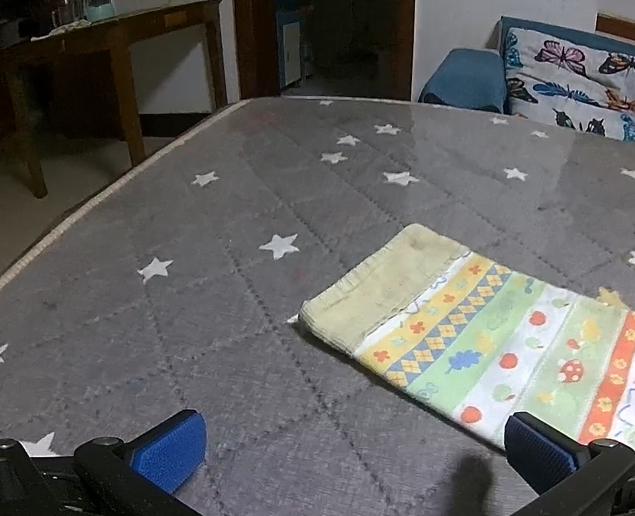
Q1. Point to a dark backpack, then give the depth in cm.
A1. I don't see the dark backpack anywhere in the frame.

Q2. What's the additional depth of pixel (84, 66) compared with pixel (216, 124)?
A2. about 200.3 centimetres

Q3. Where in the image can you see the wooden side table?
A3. (116, 43)

